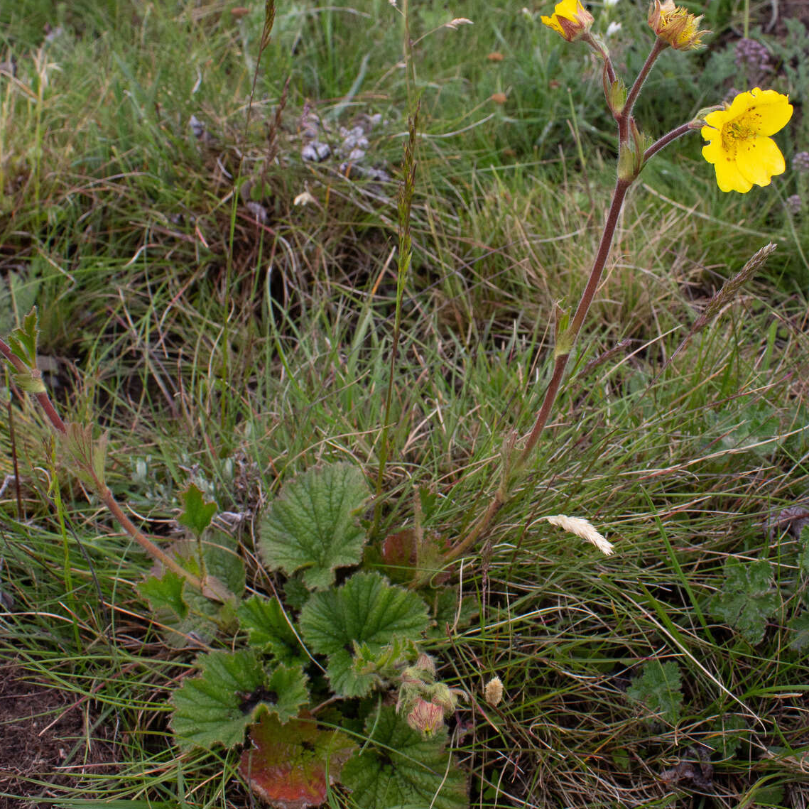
The hairy stem seen at (586, 295), length end to end? Use a full sentence. Taking its longest dimension, the hairy stem seen at (586, 295) measures about 0.192 m.
For a 0.08 m opening, is the reddish tinted leaf seen at (294, 761) narrow enough? Yes.
Determine whether the yellow flower seen at (746, 140) is narrower than 0.052 m. Yes.
Depth reading at the yellow flower seen at (746, 140)? Use a full sentence. By my estimate, the yellow flower seen at (746, 140) is 0.366 m from the camera.
What gripper opening do I need for the hairy stem seen at (586, 295)? Use a full sentence. The span of the hairy stem seen at (586, 295) from edge to edge is 0.003 m.
